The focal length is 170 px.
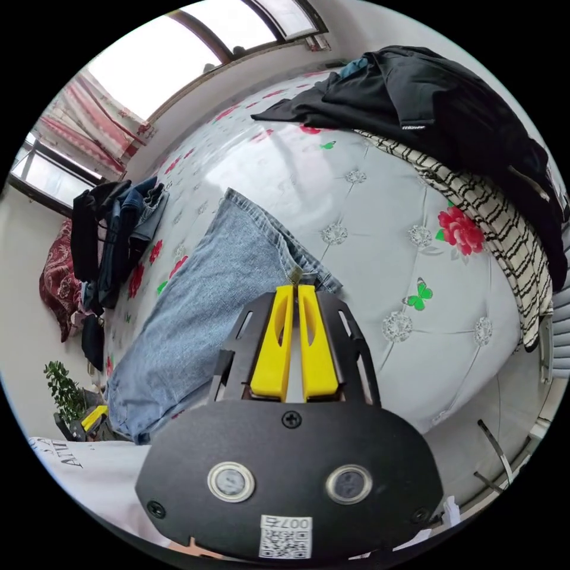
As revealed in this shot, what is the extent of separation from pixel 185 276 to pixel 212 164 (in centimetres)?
40.9

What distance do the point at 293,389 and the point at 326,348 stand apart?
14.4 cm

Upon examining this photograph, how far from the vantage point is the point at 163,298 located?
0.306 meters

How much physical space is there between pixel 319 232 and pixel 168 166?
1173 millimetres

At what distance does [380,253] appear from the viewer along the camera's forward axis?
0.180m

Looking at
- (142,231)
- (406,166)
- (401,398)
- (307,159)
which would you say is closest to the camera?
(401,398)

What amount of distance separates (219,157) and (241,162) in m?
0.163

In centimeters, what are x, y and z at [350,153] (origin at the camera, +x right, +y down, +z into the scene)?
(11.8, -25.2, 23.3)

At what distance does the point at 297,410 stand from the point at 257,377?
0.023 m

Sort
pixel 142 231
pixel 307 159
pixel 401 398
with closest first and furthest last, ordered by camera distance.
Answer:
1. pixel 401 398
2. pixel 307 159
3. pixel 142 231

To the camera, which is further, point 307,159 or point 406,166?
point 307,159

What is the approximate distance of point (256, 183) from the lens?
298 mm

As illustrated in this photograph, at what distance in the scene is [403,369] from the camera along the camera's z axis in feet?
0.458

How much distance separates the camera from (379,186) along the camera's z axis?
19.9 centimetres

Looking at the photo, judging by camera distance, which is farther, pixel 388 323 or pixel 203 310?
pixel 203 310

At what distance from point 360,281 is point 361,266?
1.9cm

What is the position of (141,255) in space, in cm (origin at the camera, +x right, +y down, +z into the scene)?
(-52.8, -12.8, 46.1)

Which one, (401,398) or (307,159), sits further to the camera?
(307,159)

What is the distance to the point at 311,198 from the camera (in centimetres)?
23.6

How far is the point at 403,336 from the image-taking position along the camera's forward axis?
14.8cm

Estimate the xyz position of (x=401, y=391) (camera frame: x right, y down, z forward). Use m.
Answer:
(0.122, 0.107, 0.133)

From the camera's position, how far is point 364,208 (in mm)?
200

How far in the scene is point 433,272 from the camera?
0.149 m
